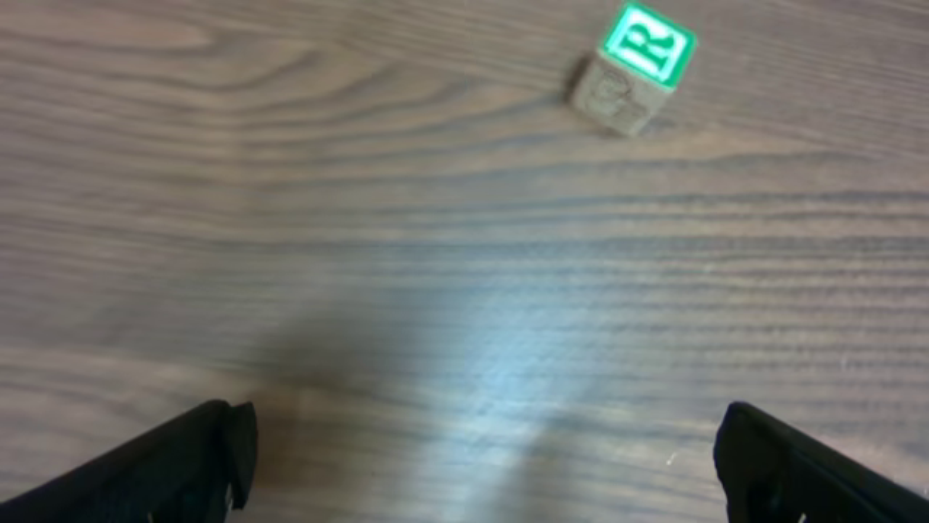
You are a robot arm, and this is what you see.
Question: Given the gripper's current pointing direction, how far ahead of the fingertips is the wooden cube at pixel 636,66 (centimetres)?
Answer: 10.5 cm

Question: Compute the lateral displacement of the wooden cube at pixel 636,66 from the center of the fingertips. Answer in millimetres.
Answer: 60 mm right

